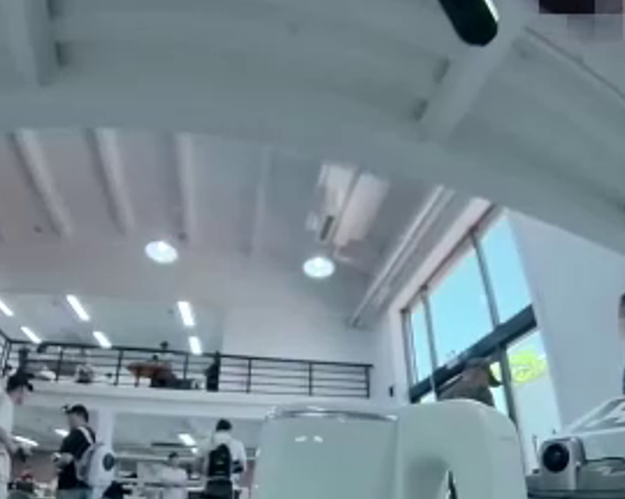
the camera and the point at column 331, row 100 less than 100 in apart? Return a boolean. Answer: True
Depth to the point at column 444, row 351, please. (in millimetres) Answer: About 5303 mm
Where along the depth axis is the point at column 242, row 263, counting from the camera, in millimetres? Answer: About 7328 mm
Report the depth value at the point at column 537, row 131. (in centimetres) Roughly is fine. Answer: About 190 cm
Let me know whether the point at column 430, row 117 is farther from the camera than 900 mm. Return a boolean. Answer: True
